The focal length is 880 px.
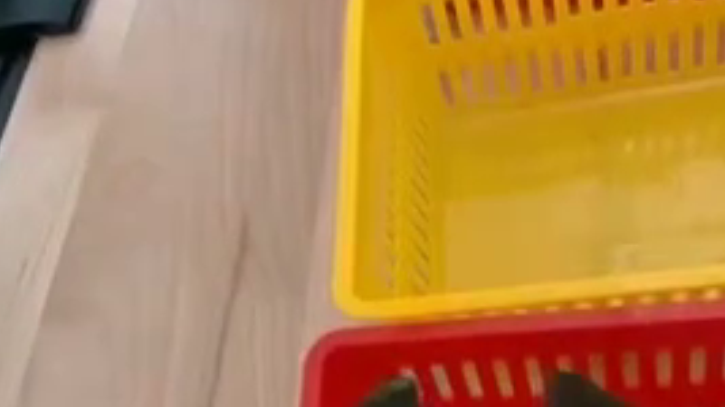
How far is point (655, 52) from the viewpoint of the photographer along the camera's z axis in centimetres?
26.4

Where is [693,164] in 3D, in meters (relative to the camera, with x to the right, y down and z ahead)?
(0.097, -0.011, 0.256)

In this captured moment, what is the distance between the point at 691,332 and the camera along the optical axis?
0.574 ft

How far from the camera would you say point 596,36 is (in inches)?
10.30

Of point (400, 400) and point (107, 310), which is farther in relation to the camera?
point (107, 310)

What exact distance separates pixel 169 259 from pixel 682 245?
161 mm

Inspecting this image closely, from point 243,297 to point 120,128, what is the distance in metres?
0.10

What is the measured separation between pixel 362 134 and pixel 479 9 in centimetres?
6.1

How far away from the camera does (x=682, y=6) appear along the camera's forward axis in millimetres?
251

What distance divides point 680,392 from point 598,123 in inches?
4.18

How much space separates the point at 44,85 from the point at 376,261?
0.21m

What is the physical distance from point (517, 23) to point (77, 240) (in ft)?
0.54

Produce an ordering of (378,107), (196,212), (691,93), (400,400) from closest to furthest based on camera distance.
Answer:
(400,400)
(378,107)
(691,93)
(196,212)

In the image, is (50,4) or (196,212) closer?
(196,212)

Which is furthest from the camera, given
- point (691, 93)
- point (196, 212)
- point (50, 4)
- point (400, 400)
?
point (50, 4)

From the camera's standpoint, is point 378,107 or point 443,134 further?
point 443,134

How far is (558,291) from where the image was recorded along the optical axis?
0.18 metres

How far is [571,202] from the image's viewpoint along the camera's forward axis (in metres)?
0.26

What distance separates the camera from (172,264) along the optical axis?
0.952 ft

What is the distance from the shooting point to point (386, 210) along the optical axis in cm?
22.9

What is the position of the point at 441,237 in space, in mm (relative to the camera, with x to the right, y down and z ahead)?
(24, 10, 264)

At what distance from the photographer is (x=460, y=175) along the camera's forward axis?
0.28m

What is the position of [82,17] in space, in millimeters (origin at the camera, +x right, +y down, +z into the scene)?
(-117, -78, 379)
